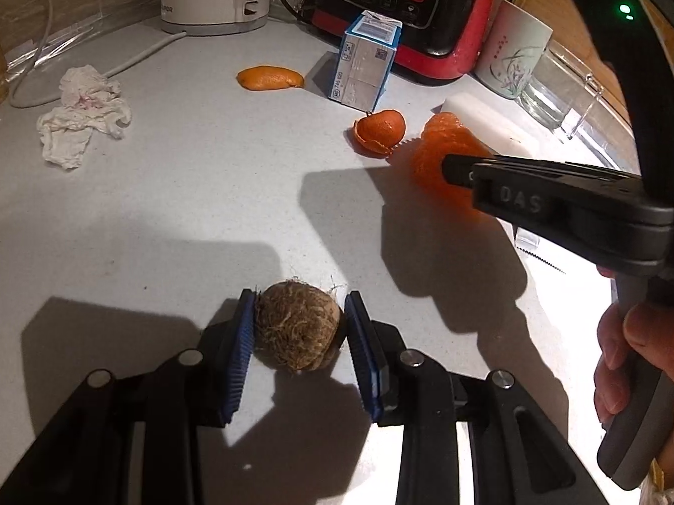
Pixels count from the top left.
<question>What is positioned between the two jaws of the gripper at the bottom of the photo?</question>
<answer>A rough, brown, roundish object with hairy fibres is between the jaws.</answer>
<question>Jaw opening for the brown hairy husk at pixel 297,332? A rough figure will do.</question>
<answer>roughly 30 millimetres</answer>
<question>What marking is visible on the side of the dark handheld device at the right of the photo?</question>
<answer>The letters "DAS" are marked on its side.</answer>
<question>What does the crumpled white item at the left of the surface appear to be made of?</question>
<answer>Thin tissue paper</answer>
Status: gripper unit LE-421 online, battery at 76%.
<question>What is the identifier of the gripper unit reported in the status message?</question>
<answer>LE-421</answer>
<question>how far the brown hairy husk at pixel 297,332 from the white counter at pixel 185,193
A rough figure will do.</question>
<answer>They're about 104 millimetres apart.</answer>
